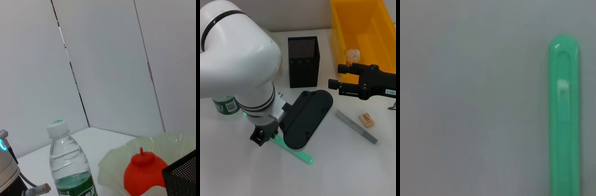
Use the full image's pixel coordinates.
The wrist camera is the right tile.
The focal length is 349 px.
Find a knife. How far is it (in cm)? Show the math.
Pixel: (564, 121)
Endpoints: (549, 123), (579, 123)
Apparent size = 579 - 549 = 30 px
True size ≈ 1.5 cm
Distance = focal length * true size / apparent size = 349 * 1.5 / 30 = 17.4 cm
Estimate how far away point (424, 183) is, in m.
0.206
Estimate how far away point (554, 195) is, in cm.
18.3
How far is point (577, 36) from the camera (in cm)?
18.3
